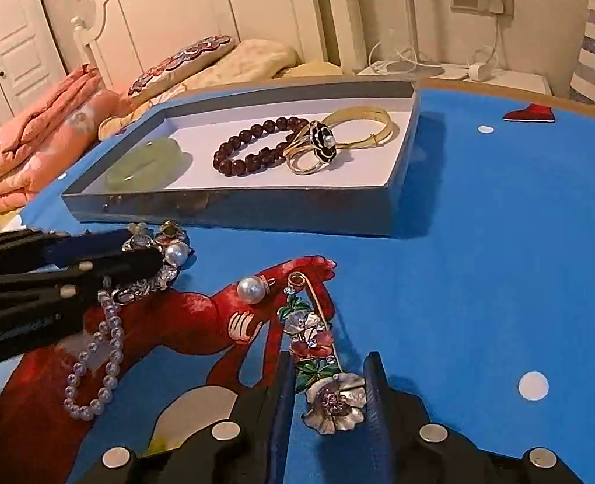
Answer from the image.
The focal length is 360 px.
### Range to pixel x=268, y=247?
203 millimeters

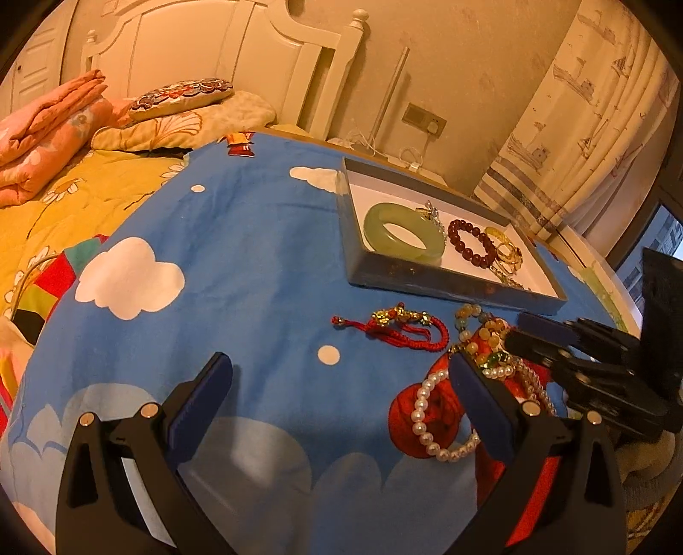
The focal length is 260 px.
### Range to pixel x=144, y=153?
548 millimeters

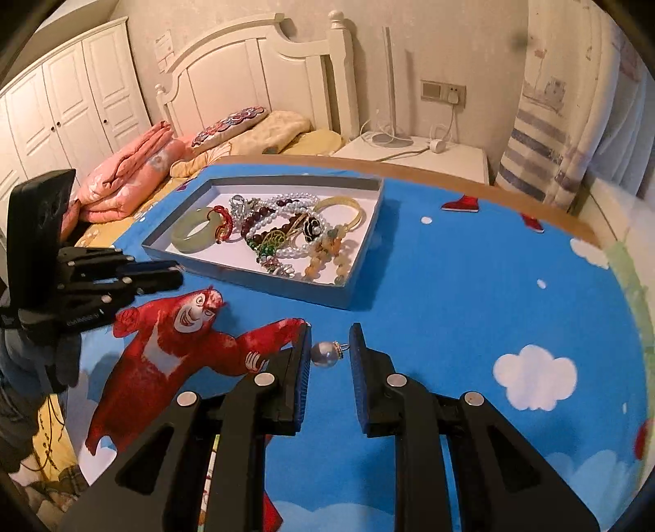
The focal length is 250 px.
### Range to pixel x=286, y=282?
205 millimeters

